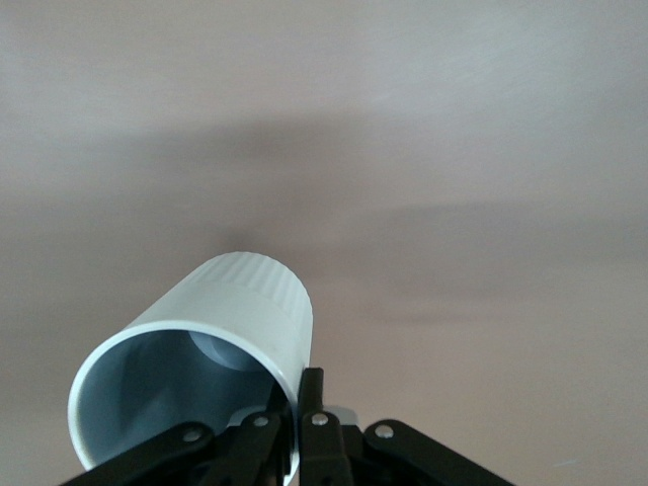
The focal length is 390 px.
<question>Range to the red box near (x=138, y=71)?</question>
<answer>Red box not found.</answer>
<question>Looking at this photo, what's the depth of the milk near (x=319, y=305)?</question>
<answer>Not visible.</answer>
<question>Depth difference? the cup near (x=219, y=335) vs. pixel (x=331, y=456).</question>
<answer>41 mm.</answer>
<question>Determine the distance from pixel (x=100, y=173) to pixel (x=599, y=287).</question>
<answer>426 mm.</answer>
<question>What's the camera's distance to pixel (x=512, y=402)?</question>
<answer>365 mm.</answer>
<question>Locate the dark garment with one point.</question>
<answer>Not in the image.</answer>
